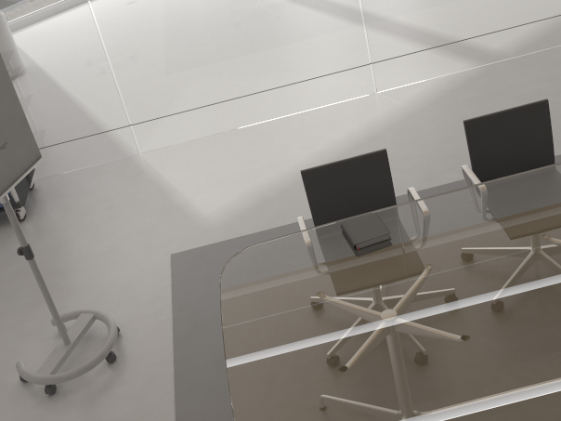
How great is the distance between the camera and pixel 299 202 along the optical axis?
5.22 meters

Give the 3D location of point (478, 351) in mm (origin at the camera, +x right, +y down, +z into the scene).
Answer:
(659, 468, 2781)

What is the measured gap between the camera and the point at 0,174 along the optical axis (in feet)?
12.5

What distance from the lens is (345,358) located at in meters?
2.89

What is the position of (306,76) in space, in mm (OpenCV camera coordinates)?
(200, -1010, 6177)

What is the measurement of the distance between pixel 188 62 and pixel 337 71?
1127 millimetres

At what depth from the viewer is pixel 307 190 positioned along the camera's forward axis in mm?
3927

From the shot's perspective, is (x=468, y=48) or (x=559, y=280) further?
(x=468, y=48)

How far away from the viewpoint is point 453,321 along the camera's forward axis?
293 centimetres

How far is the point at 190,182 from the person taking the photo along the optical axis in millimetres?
5744

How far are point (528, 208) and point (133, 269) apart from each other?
2494 millimetres

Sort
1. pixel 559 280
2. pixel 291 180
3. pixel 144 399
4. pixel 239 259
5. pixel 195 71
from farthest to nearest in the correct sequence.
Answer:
1. pixel 195 71
2. pixel 291 180
3. pixel 144 399
4. pixel 239 259
5. pixel 559 280

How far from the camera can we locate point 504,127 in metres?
4.00

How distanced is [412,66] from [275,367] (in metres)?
3.85

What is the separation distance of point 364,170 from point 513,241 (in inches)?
35.7

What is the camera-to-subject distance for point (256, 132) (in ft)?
20.3

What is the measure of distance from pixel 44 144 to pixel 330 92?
86.8 inches

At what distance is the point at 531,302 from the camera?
9.60 ft

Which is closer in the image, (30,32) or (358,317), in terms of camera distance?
(358,317)

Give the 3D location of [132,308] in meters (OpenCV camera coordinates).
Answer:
(-0.83, 0.55, 4.65)

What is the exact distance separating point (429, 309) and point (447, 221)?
557 millimetres

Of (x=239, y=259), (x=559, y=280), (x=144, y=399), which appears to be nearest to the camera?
(x=559, y=280)
